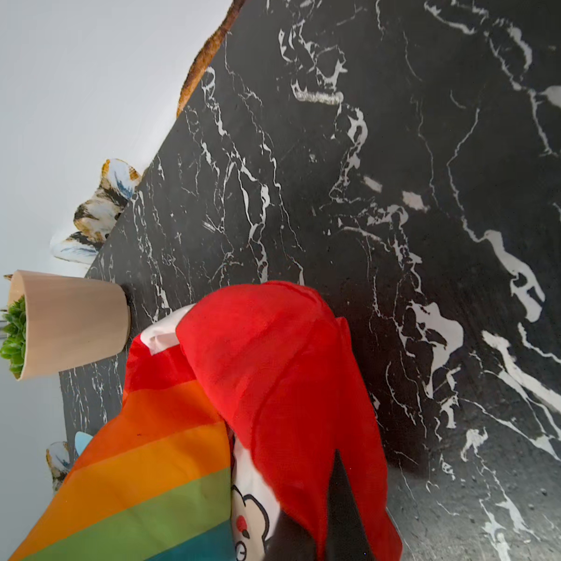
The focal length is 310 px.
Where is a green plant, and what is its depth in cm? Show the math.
Pixel: (13, 345)
Endpoints: (10, 370), (17, 301)
Size in pixels = sqrt((17 - 10)^2 + (370 - 301)^2) = 69 px
Real size ≈ 8.8 cm
Distance = focal length * real size / size in pixels = 310 * 8.8 / 69 = 39.5 cm
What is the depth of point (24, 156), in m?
0.423
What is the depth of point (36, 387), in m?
0.709
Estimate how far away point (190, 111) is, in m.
0.388
